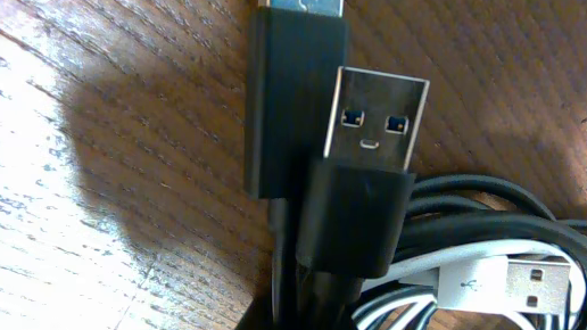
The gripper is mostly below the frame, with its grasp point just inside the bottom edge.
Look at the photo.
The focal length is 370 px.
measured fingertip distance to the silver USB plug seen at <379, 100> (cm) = 6.3
